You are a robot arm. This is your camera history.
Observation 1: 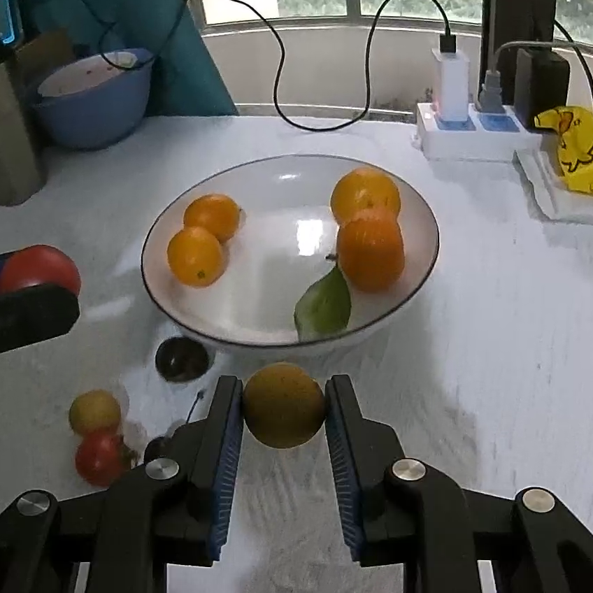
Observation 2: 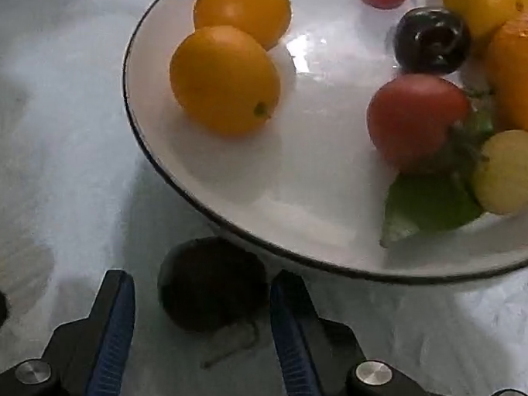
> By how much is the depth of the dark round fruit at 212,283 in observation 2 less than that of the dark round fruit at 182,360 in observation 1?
0.097 metres
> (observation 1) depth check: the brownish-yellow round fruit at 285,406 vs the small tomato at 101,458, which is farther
The small tomato
